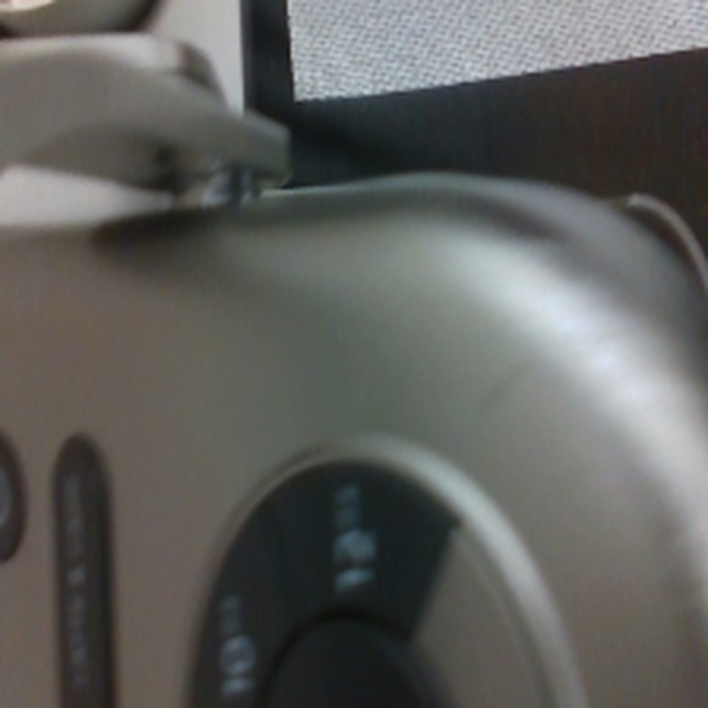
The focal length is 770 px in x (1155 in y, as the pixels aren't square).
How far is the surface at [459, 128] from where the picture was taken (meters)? 0.455 m
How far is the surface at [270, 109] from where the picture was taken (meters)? 0.443 m
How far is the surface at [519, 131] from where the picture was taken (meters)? 0.459 m
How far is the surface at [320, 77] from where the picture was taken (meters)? 0.447 m
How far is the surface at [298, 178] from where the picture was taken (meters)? 0.446 m
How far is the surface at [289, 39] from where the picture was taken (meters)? 0.444 m
